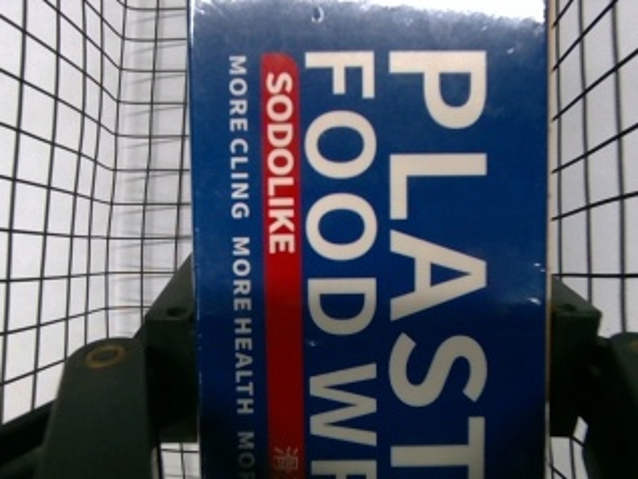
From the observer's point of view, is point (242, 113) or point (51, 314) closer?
point (242, 113)

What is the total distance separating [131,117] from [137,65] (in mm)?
22

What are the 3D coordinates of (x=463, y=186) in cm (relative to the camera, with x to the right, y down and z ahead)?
(1.8, -0.7, 5.4)

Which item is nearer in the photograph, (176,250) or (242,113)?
(242,113)

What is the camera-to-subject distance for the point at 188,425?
0.067 m

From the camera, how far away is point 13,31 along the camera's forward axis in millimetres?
186

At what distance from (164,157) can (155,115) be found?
1.8cm

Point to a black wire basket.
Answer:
(41, 200)

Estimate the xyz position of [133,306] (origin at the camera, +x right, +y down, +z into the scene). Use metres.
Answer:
(-0.073, 0.027, 0.172)

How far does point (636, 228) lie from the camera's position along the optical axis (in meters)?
0.148

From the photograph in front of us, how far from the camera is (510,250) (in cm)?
5.5

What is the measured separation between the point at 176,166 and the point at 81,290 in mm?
64

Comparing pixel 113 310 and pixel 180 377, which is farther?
pixel 113 310

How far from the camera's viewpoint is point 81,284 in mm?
175

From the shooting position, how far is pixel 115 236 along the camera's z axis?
174 mm

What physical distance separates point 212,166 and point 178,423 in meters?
0.041

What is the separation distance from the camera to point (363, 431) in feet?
0.188

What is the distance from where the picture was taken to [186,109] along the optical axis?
173mm
